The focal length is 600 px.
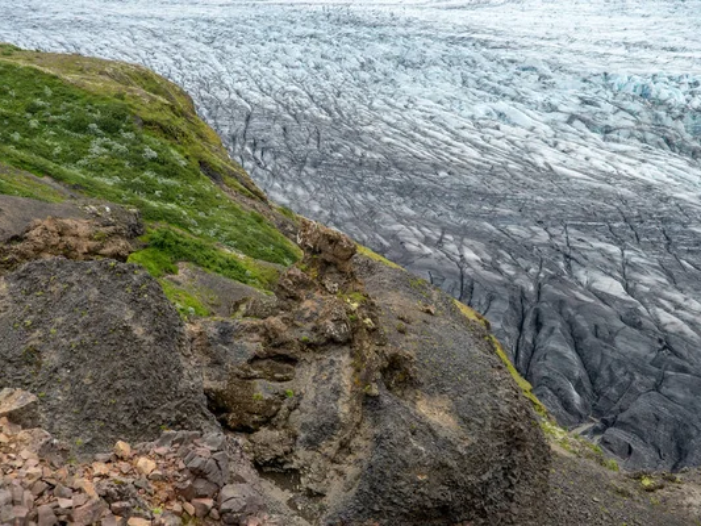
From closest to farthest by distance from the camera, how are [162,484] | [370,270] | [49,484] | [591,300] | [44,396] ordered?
[49,484]
[162,484]
[44,396]
[370,270]
[591,300]

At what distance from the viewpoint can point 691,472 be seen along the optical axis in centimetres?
3699

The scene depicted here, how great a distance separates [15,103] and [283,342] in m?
44.7

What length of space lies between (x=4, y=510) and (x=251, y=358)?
1224cm

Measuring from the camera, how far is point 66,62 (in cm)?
7233

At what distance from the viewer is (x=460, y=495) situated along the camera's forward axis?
19.4 metres

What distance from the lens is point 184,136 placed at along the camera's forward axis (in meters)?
62.0

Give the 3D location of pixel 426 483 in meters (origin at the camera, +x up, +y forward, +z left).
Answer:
(-6.89, 18.80, -2.38)

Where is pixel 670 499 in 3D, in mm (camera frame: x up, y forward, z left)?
(-11865, 30388, -16055)

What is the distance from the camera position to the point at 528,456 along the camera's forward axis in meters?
22.9

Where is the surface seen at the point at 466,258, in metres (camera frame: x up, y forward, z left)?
(0.60, 79.66, -15.31)

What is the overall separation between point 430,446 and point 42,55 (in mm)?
75901

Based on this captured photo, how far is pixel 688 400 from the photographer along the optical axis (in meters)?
57.2

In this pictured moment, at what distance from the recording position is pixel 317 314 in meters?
22.3

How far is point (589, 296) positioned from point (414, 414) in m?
57.1

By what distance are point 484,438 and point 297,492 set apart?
7.43 meters

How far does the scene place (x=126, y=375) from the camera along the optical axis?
617 inches

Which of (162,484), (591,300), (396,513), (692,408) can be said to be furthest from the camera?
(591,300)

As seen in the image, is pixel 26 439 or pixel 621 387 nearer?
pixel 26 439

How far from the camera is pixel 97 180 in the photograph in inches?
1815

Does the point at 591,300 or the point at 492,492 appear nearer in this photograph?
the point at 492,492

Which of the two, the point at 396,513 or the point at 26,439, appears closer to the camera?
the point at 26,439

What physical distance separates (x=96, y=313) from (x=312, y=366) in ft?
24.3
